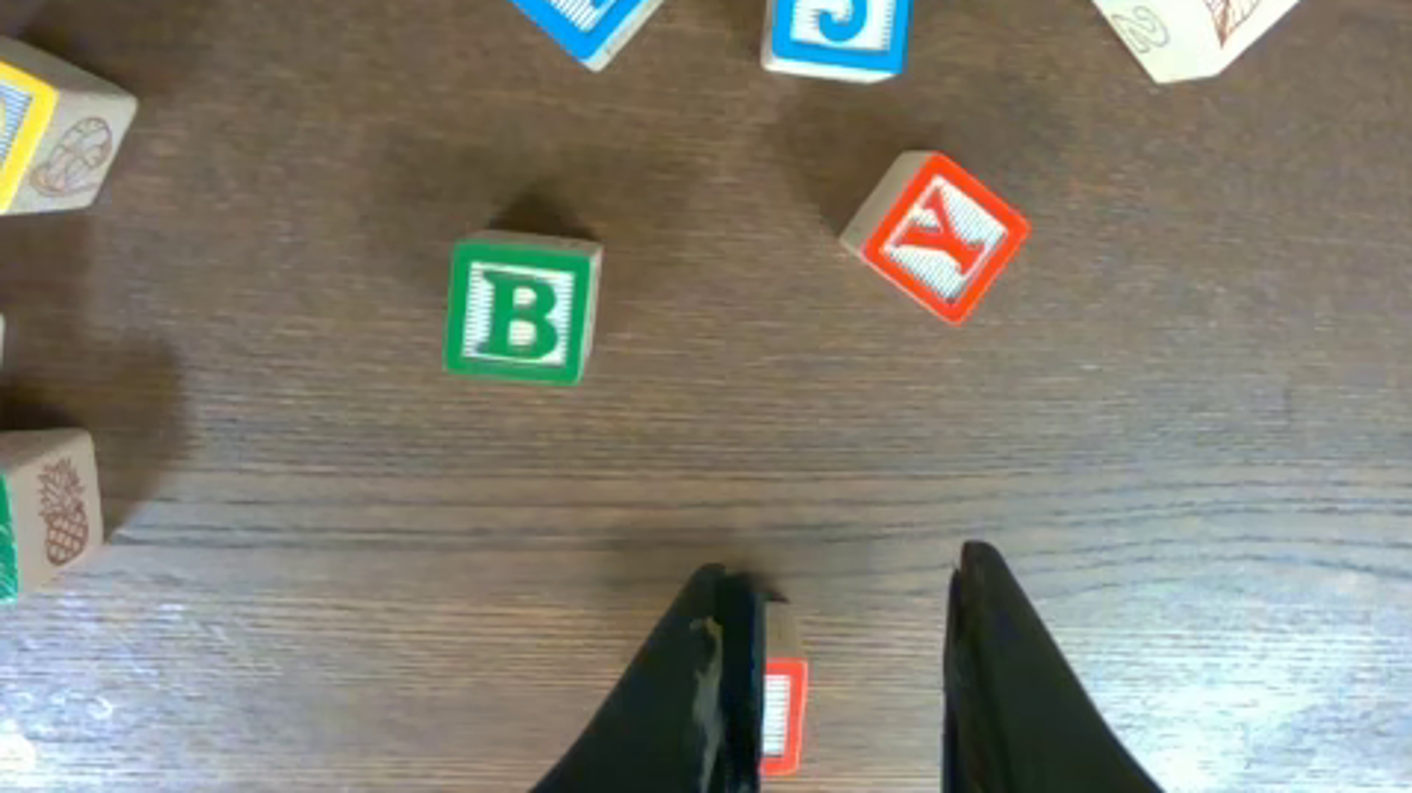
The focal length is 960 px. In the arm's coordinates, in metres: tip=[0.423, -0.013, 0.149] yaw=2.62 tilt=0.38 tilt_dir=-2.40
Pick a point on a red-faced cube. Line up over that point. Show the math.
Red-faced cube: pixel (932, 231)
Where the gripper would land: (742, 347)
Error right in the picture: about 0.042 m
Error up in the picture: about 0.032 m
Picture right, in the arm's axes = (cos(yaw), sin(yaw)) = (cos(2.62), sin(2.62)) = (-0.867, 0.498)
Picture up, in the arm's axes = (-sin(yaw), cos(yaw)) = (-0.498, -0.867)
Move = error right * picture right + error up * picture up = 0.042 * (-0.867, 0.498) + 0.032 * (-0.498, -0.867) = (-0.052, -0.007) m
New position = tip + move = (0.423, -0.013) + (-0.052, -0.007) = (0.371, -0.020) m
Length of the move = sqrt((-0.052)^2 + (-0.007)^2) = 0.052 m
Lined up before moving (within 0.02 m)? 0.052 >= 0.02, so no
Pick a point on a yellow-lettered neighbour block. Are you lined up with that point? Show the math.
Yellow-lettered neighbour block: pixel (4, 125)
Where the gripper would land: (742, 347)
Error right in the picture: about -0.154 m
Error up in the picture: about 0.052 m
Picture right, in the arm's axes = (cos(yaw), sin(yaw)) = (cos(2.62), sin(2.62)) = (-0.867, 0.498)
Picture up, in the arm's axes = (-sin(yaw), cos(yaw)) = (-0.498, -0.867)
Move = error right * picture right + error up * picture up = -0.154 * (-0.867, 0.498) + 0.052 * (-0.498, -0.867) = (0.108, -0.122) m
New position = tip + move = (0.423, -0.013) + (0.108, -0.122) = (0.531, -0.135) m
Length of the move = sqrt(0.108^2 + (-0.122)^2) = 0.163 m
Lined up (within 0.02 m)? 0.163 >= 0.02, so no
